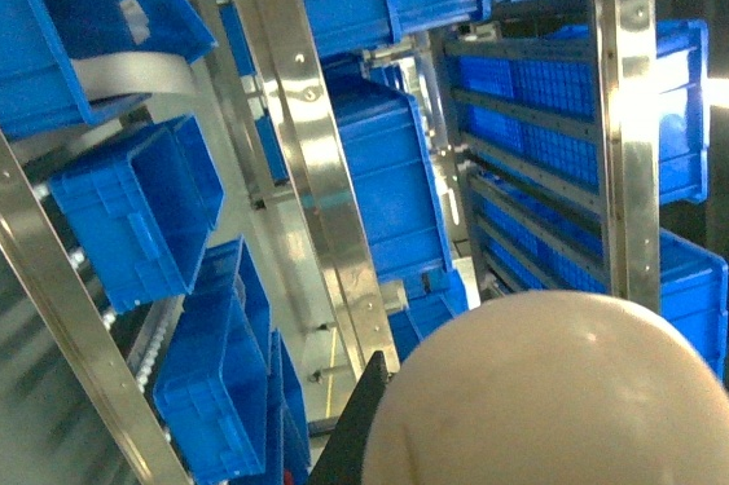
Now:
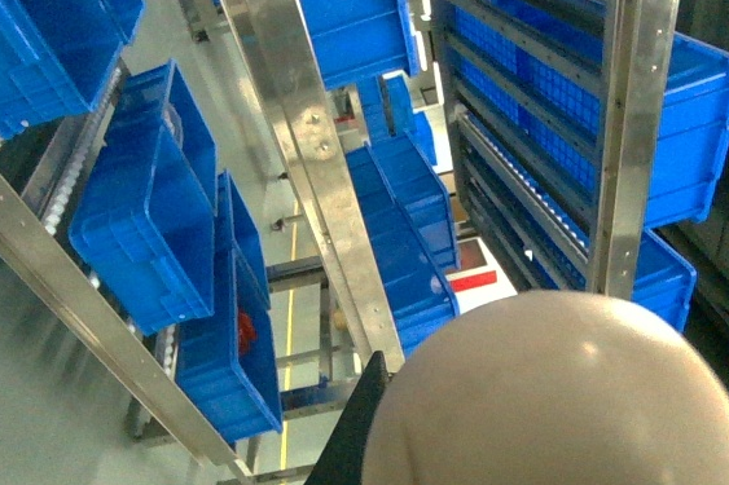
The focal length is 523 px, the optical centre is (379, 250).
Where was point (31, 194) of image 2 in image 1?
[133, 360]
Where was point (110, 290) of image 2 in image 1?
[178, 443]
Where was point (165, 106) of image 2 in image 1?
[235, 277]
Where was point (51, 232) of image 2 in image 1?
[141, 390]
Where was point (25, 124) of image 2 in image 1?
[137, 303]
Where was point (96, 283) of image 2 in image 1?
[168, 437]
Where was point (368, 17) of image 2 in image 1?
[414, 232]
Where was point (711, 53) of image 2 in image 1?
[697, 252]
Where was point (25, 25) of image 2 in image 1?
[154, 233]
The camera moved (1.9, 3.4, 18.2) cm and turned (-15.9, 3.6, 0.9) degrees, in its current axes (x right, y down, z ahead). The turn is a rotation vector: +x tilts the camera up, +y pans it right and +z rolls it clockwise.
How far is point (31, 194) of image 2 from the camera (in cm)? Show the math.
Same point in image 1: (133, 360)
Lens distortion: small
Without the rotation = (133, 360) rotated by (15.9, -3.6, -0.9) degrees = (98, 218)
Shift in x = 98 - 31 = 67 px
Pixels from centre = 98 - 379 = -281 px
Depth = (focal length * move right - pixels from centre * move ahead) / shift = (523 * 1.9 - (-281) * 18.2) / 67 = (993.7 - (-5114.2)) / 67 = 6107.9 / 67 = 91.2 cm
